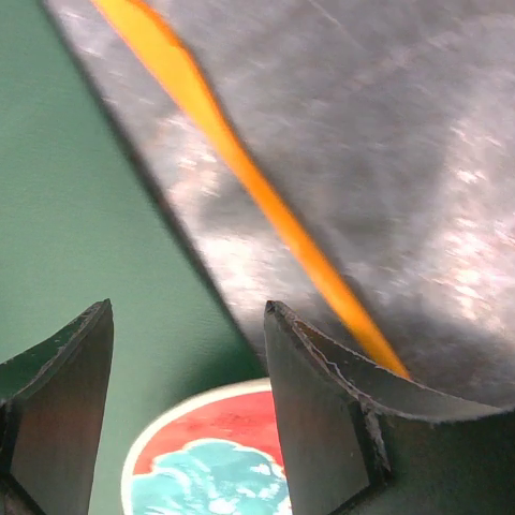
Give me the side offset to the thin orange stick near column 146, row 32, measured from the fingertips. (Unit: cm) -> 1.4 cm to the left
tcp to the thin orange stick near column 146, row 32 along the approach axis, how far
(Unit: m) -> 0.077 m
